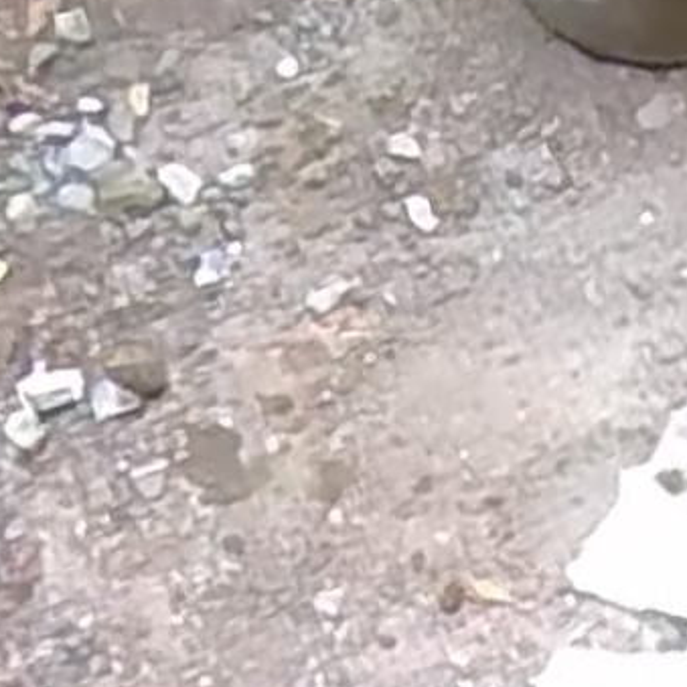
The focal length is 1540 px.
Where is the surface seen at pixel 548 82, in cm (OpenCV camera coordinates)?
(16.1, -20.6, 120.0)

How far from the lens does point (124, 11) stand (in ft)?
4.232

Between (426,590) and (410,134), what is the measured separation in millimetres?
372

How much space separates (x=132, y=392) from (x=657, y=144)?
435 mm

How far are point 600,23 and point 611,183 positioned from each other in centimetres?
12.5

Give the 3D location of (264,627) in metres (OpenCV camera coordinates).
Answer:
(-0.048, 0.176, 0.989)

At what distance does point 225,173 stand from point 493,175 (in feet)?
0.679

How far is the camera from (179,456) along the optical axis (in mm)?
1053

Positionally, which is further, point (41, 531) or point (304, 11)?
point (304, 11)

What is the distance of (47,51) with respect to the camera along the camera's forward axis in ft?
4.163

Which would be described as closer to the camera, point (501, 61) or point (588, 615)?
point (588, 615)

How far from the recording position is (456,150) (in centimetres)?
117.3

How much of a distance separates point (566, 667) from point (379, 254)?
0.341 metres

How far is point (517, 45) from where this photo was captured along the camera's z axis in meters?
1.216

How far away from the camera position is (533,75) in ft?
3.939

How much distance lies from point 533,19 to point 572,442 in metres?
0.368

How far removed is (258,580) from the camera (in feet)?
3.297

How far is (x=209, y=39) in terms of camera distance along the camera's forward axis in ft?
4.182

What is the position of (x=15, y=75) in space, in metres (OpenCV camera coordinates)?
(-0.259, -0.213, 1.244)

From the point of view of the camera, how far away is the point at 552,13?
1188 millimetres
